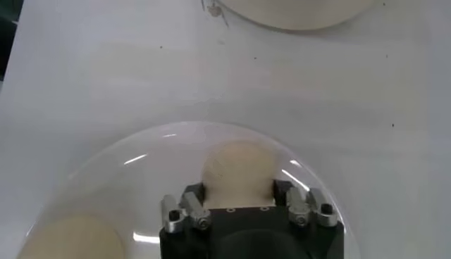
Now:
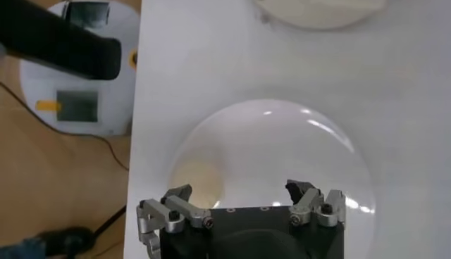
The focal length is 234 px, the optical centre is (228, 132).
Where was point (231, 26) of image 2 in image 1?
[167, 17]
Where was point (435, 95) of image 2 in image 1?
[435, 125]
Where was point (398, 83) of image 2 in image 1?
[389, 107]
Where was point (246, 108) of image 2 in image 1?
[178, 133]
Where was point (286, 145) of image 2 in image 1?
hidden
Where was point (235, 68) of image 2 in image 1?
[169, 75]
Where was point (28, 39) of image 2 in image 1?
out of view
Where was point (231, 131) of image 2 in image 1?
[154, 169]
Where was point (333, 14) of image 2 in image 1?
[306, 12]
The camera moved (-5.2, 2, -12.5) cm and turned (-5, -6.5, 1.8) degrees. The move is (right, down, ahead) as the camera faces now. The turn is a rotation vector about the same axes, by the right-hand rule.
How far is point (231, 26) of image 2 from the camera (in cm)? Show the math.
Same point in image 1: (167, 17)
Lens distortion: small
Without the rotation = (167, 17) rotated by (5, 6.5, -1.8) degrees = (189, -5)
Disparity in x = 189 − 231 = -42 px
Pixels from centre = 189 − 228 = -39 px
Depth = (focal length × move right − pixels from centre × move ahead) ÷ disparity = (234 × (-5.2) − (-39) × (-12.5)) ÷ (-42) = (-1216.8 − 487.5) ÷ (-42) = -1704.3 ÷ (-42) = 40.6 cm
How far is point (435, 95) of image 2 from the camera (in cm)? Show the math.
Same point in image 1: (435, 125)
Lens distortion: small
Without the rotation = (435, 125) rotated by (5, 6.5, -1.8) degrees = (489, 95)
Disparity in x = 489 − 435 = 54 px
Pixels from centre = 489 − 228 = 261 px
Depth = (focal length × move right − pixels from centre × move ahead) ÷ disparity = (234 × (-5.2) − 261 × (-12.5)) ÷ 54 = (-1216.8 − (-3262.5)) ÷ 54 = 2045.7 ÷ 54 = 37.9 cm
